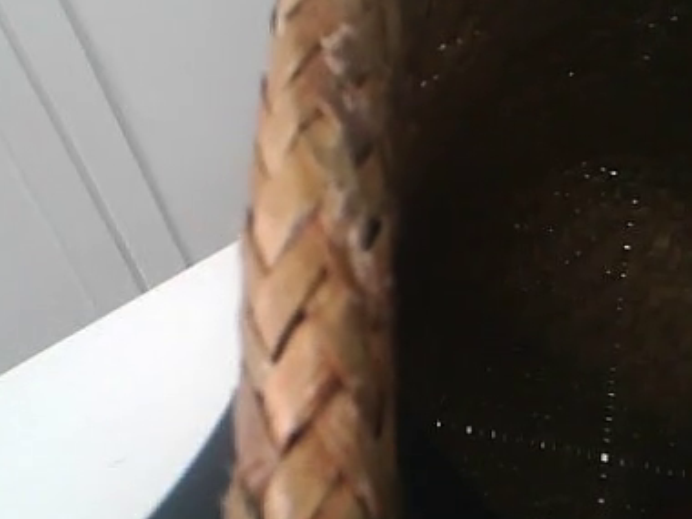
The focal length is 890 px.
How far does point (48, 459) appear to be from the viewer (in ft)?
1.841

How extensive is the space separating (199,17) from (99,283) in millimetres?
300

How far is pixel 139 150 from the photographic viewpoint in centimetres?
90.2

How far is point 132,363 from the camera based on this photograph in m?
0.616

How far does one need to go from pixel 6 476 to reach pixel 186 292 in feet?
0.587

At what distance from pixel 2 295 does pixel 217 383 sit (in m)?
0.423

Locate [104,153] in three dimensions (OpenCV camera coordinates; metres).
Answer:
(-0.243, -0.106, 0.888)

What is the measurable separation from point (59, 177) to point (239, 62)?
0.214m

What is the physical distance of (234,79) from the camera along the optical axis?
2.967ft

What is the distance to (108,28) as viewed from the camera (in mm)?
829

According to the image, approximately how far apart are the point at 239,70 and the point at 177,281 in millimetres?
306

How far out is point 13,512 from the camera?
20.97 inches

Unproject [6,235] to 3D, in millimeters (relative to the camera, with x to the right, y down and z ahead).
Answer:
(-336, -23, 875)

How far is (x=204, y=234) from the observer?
0.980 m

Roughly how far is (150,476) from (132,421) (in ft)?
0.174

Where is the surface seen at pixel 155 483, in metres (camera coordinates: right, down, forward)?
(-0.109, 0.128, 0.519)

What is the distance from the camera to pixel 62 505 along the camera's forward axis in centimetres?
52.7

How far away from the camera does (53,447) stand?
0.569m
